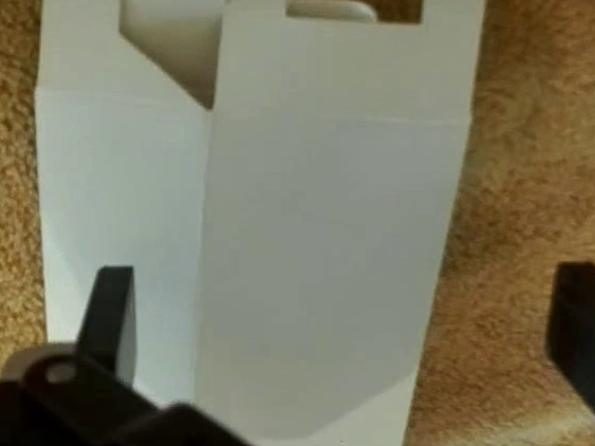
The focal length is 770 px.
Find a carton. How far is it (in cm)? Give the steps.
Location: (323, 225)
Opposite edges: (38, 191), (450, 221)
Size in pixels = √((450 - 38)² + (221 - 191)²) = 413 px
Real size ≈ 9.1 cm
Distance from the camera = focal length × real size / size in pixels = 770 × 9.1 / 413 = 17.0 cm
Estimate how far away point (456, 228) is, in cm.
19.3
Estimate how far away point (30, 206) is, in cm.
18.5
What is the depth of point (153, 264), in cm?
17.5
